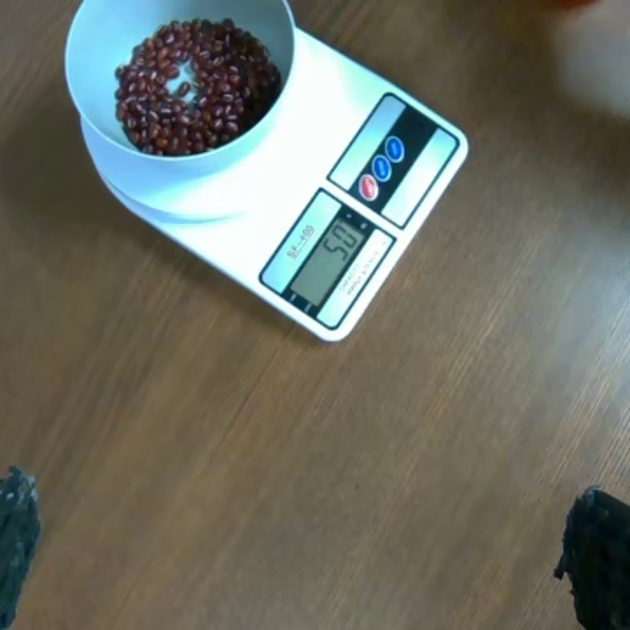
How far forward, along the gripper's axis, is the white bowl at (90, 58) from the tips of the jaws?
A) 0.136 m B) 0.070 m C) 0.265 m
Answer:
C
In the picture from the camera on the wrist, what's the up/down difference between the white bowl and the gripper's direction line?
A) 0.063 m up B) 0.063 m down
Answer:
A
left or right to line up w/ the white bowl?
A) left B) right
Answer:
A
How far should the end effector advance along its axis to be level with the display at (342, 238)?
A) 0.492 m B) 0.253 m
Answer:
B
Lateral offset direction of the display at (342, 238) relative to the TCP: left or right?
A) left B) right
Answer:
B
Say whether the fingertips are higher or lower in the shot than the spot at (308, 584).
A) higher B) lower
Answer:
A
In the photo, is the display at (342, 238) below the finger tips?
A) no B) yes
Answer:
A
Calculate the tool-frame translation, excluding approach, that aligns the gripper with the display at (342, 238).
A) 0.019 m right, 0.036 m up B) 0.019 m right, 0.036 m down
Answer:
B
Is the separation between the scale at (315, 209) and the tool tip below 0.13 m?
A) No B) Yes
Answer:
A
